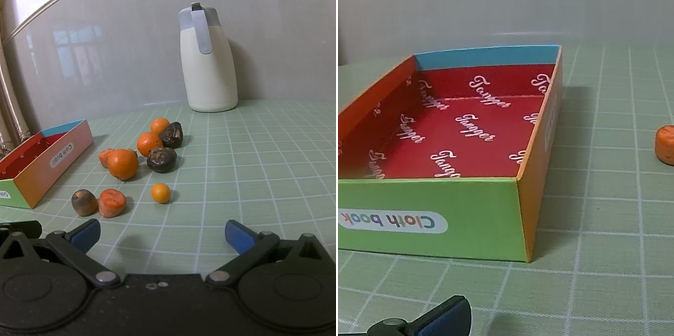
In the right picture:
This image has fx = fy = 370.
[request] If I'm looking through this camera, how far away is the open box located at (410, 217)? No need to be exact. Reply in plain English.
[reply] From the lens, the open box located at (410, 217) is about 8 inches away.
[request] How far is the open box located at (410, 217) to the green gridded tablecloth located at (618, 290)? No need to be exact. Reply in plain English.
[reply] From the open box located at (410, 217) to the green gridded tablecloth located at (618, 290) it is 5 inches.
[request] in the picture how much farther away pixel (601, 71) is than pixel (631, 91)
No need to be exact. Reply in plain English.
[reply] The additional distance from the camera to pixel (601, 71), beyond pixel (631, 91), is 2 inches.
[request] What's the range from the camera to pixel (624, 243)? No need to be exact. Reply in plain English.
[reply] The distance from the camera to pixel (624, 243) comes out to 8 inches.
